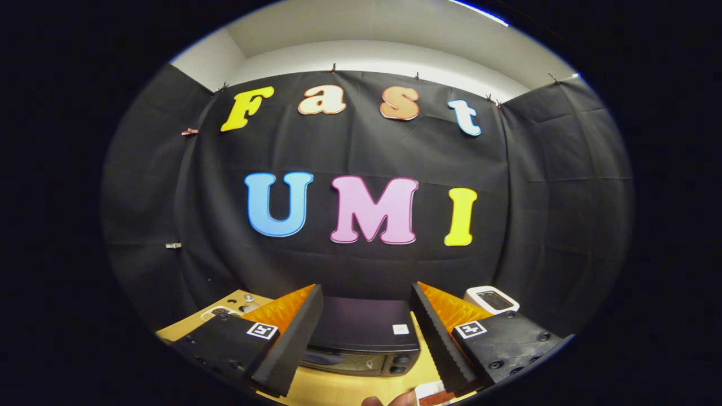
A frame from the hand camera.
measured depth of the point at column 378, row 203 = 74 cm
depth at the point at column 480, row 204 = 78 cm
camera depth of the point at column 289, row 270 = 71 cm
